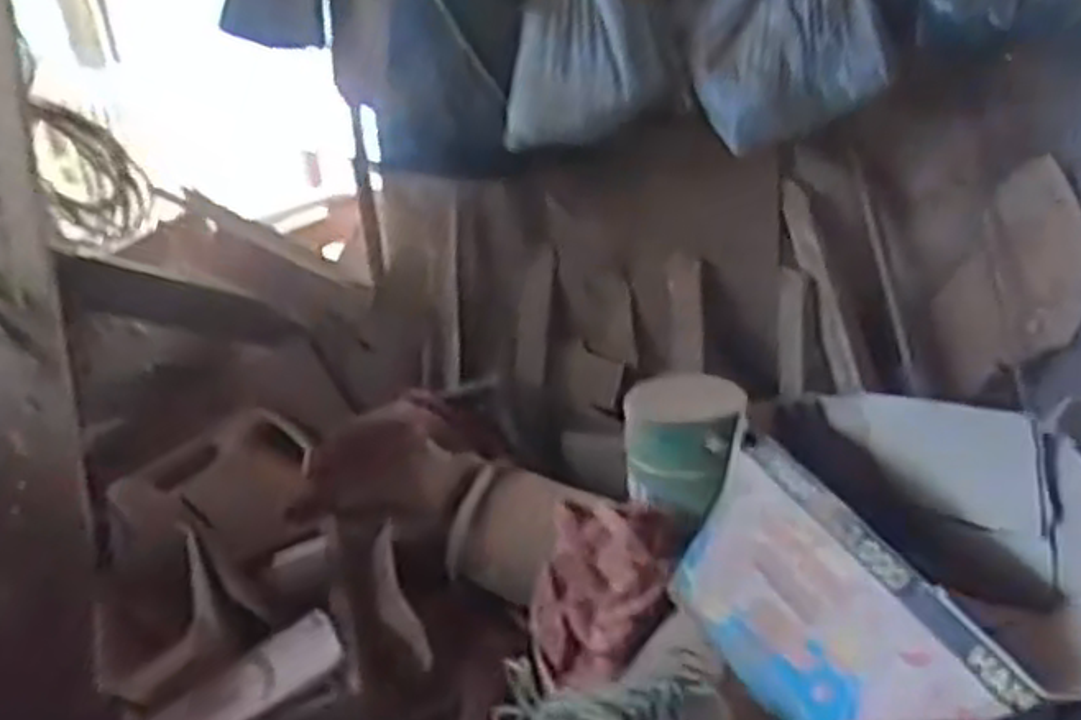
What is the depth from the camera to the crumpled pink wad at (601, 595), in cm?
140.0
